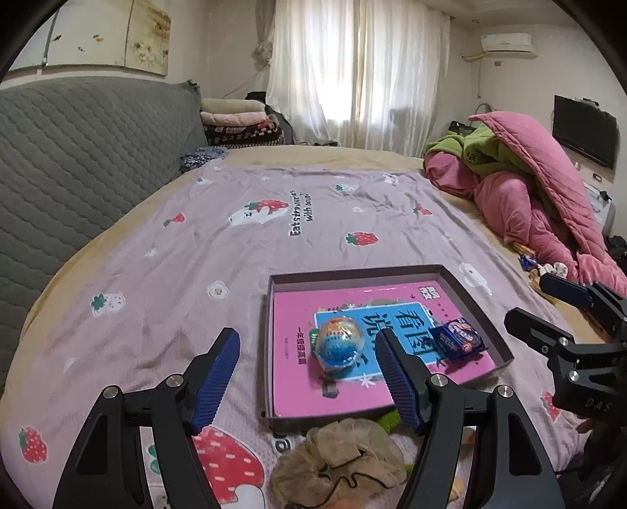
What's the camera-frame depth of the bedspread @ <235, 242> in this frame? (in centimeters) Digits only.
47.4
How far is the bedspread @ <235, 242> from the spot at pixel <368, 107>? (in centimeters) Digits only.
263.9
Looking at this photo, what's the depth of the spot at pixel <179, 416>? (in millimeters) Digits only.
57
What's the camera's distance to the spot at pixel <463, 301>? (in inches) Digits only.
13.0
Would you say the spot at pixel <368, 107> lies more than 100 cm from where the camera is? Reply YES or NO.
YES
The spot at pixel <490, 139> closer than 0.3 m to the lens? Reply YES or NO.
NO
